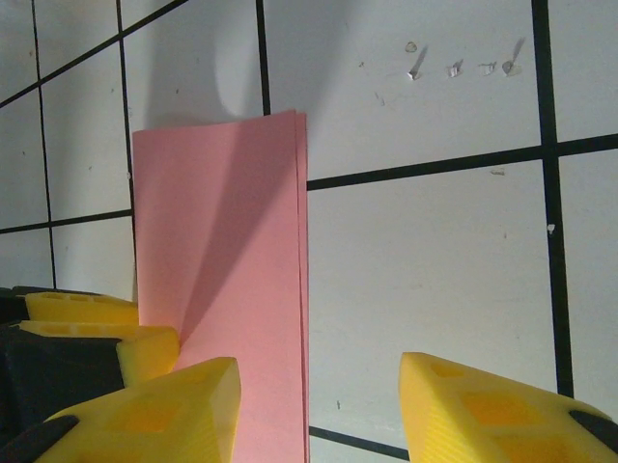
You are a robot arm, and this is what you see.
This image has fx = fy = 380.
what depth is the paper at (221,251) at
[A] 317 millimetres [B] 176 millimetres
B

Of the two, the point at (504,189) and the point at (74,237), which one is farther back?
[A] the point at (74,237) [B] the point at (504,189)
A

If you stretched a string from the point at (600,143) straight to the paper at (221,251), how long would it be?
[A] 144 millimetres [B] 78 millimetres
A

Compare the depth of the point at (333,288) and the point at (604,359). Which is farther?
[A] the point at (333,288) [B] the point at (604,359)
A

